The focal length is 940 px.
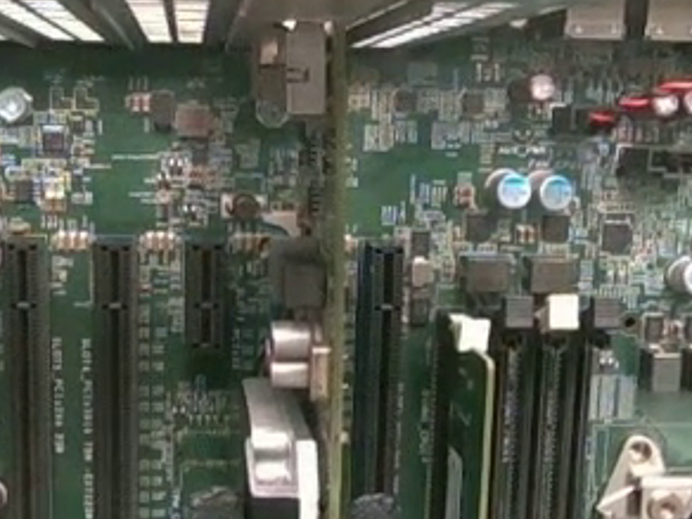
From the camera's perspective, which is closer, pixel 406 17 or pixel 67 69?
pixel 406 17

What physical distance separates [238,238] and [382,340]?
0.136ft

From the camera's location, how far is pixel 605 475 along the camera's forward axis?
240 mm

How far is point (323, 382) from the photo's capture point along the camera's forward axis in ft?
0.522

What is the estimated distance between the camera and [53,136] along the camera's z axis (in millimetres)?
207

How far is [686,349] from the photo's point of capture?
9.35 inches

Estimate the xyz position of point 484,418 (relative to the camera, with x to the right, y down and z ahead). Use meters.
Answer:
(0.030, 0.034, 0.208)

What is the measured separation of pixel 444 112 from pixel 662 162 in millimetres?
54

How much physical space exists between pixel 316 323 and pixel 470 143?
0.079 meters

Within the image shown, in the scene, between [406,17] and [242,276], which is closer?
[406,17]

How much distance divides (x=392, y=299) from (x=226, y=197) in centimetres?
4.5

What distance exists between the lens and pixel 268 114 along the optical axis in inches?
8.24

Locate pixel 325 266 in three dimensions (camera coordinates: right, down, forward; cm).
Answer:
(-0.4, 0.1, 16.0)

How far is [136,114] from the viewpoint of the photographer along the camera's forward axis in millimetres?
209

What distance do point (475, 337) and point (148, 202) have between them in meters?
0.080

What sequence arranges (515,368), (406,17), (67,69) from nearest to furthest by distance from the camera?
1. (406,17)
2. (67,69)
3. (515,368)

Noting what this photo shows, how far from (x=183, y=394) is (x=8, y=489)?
47 mm

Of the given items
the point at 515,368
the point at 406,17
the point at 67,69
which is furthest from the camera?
the point at 515,368

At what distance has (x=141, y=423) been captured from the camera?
220mm

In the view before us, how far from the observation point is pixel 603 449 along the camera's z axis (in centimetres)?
23.9

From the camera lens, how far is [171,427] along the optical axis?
22.1cm

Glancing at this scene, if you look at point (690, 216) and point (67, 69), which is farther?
point (690, 216)

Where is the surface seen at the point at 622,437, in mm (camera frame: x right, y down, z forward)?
(68, 44, 240)
